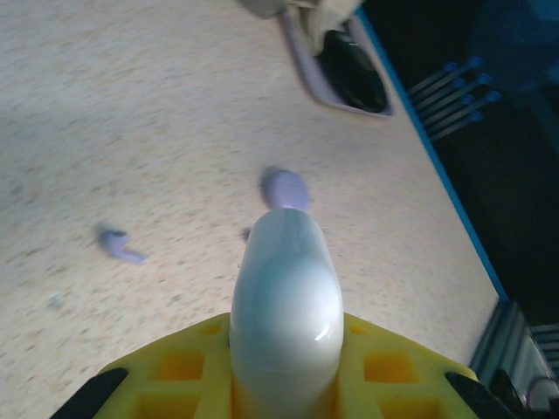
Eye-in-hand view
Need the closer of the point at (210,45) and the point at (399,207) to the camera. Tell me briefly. The point at (210,45) is closer.
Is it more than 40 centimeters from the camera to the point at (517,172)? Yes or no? yes
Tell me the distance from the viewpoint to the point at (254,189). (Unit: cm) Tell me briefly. Maybe 32.6 centimeters.
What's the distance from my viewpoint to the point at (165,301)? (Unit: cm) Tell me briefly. Estimated at 23.4 centimeters.
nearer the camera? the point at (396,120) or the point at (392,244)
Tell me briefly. the point at (392,244)
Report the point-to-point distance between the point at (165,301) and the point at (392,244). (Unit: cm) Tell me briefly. About 31.7 centimeters.
